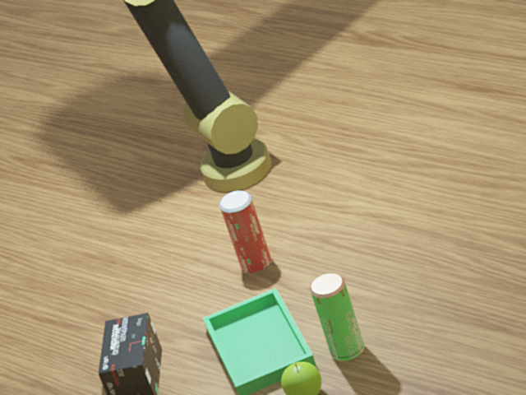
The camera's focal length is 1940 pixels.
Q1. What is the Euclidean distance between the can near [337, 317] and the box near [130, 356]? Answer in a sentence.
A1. The distance of the can near [337, 317] from the box near [130, 356] is about 0.32 m.

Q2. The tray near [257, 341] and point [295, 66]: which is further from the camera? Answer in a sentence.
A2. Between the tray near [257, 341] and point [295, 66], the more distant from the lens is point [295, 66].

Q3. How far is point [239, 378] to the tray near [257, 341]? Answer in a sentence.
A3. A straight line from point [239, 378] to the tray near [257, 341] would be 0.08 m long.

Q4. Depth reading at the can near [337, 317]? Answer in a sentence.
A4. The can near [337, 317] appears at a camera distance of 2.85 m.

